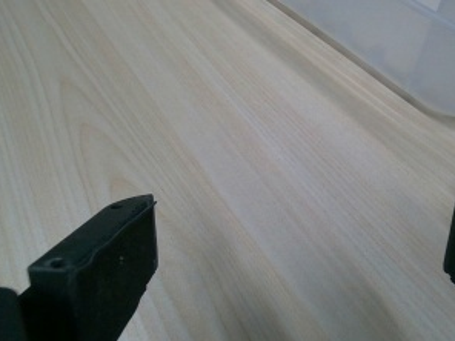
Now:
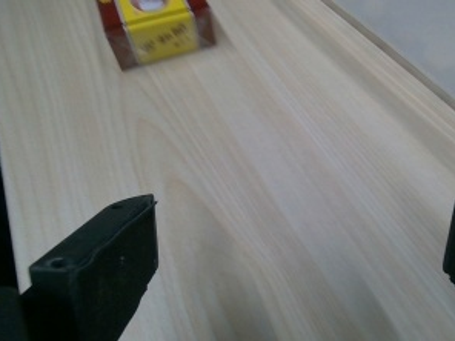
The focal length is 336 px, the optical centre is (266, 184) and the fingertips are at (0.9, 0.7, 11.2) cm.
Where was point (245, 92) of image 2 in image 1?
[185, 88]
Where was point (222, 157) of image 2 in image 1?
[164, 153]
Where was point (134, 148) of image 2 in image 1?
[78, 152]
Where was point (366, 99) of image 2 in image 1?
[302, 83]
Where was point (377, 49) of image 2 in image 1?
[312, 36]
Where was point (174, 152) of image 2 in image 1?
[117, 152]
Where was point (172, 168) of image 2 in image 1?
[116, 167]
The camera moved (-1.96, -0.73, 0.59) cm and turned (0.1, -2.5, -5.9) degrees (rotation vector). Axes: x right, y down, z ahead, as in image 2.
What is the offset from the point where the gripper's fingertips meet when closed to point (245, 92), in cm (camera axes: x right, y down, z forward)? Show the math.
Match in image 1: (185, 88)
Lens distortion: small
Without the rotation = (185, 88) rotated by (-0.1, 2.5, 5.9) degrees = (210, 82)
Parallax in x = 210 − 245 = -35 px
Pixels from centre = 210 − 266 = -56 px
Depth = (focal length × move right − pixels from centre × move ahead) / parallax = (336 × (-1.96) − (-56) × 0.59) / (-35) = (-658.56 − (-33.04)) / (-35) = -625.52 / (-35) = 17.9 cm
Right of the camera = (x − centre x) × depth / focal length = (245 − 266) × 17.9 / 336 = -1.1 cm
Down from the camera = (y − centre y) × depth / focal length = (92 − 184) × 17.9 / 336 = -4.9 cm
From the fingertips = (right, down, depth) − fingertips = (-1.1, -4.9, 17.9) − (0.9, 0.7, 11.2) = (-2.0, -5.6, 6.7) cm
Between the fingers? no
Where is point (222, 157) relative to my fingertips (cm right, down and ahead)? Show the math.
Match in image 1: (164, 153)
Lens distortion: small
Without the rotation = (164, 153) rotated by (-0.1, 2.5, 5.9) degrees = (183, 145)
Parallax in x = 183 − 222 = -39 px
Pixels from centre = 183 − 266 = -83 px
Depth = (focal length × move right − pixels from centre × move ahead) / parallax = (336 × (-1.96) − (-83) × 0.59) / (-39) = (-658.56 − (-48.97)) / (-39) = -609.59 / (-39) = 15.6 cm
Right of the camera = (x − centre x) × depth / focal length = (222 − 266) × 15.6 / 336 = -2.0 cm
Down from the camera = (y − centre y) × depth / focal length = (157 − 184) × 15.6 / 336 = -1.3 cm
From the fingertips = (right, down, depth) − fingertips = (-2.0, -1.3, 15.6) − (0.9, 0.7, 11.2) = (-2.9, -2.0, 4.4) cm
Between the fingers? no
